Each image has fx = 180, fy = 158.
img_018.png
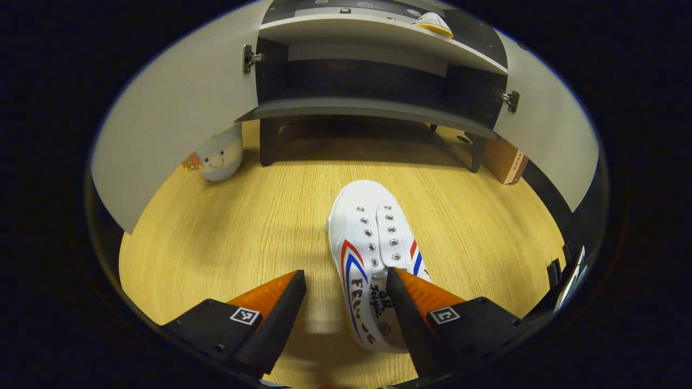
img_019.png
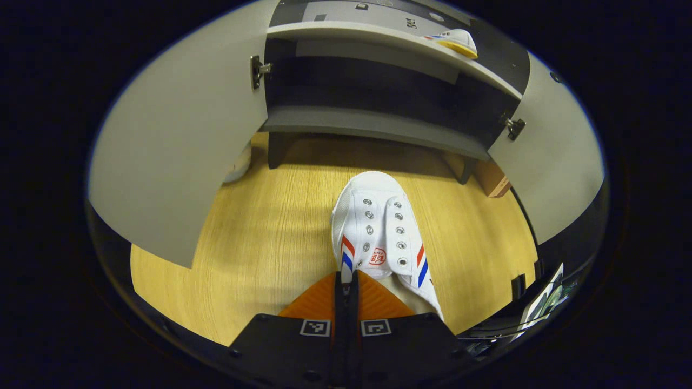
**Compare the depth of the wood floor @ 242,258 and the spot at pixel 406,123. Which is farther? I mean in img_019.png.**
I'd go with the spot at pixel 406,123.

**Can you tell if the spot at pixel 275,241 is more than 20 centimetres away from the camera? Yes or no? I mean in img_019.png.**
Yes

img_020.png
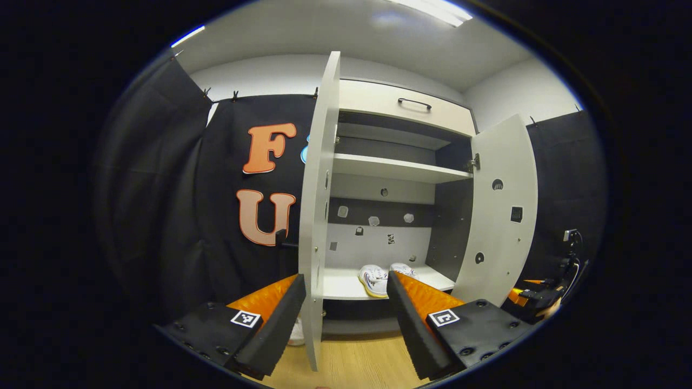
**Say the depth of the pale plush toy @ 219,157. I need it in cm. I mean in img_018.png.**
Somewhere near 22.7 centimetres.

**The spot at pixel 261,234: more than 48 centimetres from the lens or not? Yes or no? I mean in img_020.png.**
Yes

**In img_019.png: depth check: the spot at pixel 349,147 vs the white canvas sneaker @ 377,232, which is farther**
That would be the spot at pixel 349,147.

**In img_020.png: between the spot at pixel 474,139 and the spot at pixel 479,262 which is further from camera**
the spot at pixel 474,139

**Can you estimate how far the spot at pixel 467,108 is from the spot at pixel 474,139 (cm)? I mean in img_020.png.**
The distance is about 18.5 centimetres.

